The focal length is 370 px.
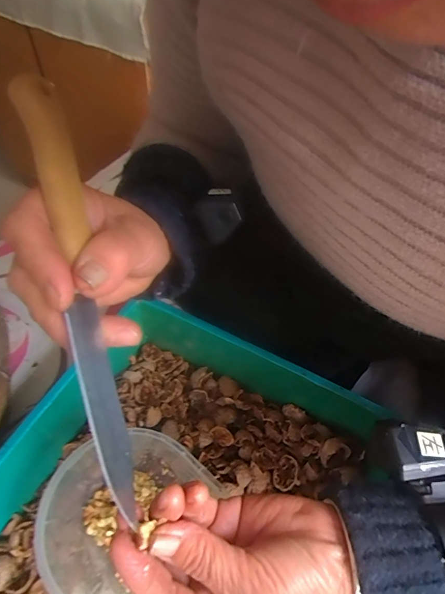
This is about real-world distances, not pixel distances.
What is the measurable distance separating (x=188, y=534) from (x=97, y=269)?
134 millimetres

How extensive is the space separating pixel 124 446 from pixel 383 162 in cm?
18.0

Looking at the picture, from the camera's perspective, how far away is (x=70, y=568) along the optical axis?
1.015 feet

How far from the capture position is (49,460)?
13.39 inches

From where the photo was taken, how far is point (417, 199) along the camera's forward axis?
0.166 meters

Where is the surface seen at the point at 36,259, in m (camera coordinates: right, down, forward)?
(-0.078, -0.016, 0.154)

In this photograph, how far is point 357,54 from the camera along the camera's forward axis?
170 mm

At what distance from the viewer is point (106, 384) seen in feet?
0.569

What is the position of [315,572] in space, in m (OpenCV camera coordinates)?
(0.045, 0.133, 0.176)

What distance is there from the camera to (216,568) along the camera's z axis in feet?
0.559

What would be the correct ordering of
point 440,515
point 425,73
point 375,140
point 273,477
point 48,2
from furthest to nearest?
point 48,2 > point 273,477 > point 440,515 > point 375,140 > point 425,73

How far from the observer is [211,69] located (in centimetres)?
22.1

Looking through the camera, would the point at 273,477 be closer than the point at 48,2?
Yes

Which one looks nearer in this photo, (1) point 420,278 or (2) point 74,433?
(1) point 420,278

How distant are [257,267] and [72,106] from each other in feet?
3.691

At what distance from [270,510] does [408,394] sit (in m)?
0.241

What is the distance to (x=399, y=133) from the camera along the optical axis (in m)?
0.159

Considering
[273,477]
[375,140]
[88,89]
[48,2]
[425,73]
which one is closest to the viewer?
[425,73]

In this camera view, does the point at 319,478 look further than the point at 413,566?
Yes

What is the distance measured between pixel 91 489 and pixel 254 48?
1.201ft

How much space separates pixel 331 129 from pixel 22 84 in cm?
14.6

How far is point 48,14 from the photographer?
101.7 cm

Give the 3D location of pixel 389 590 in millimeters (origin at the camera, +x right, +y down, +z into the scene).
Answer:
(80, 140, 175)
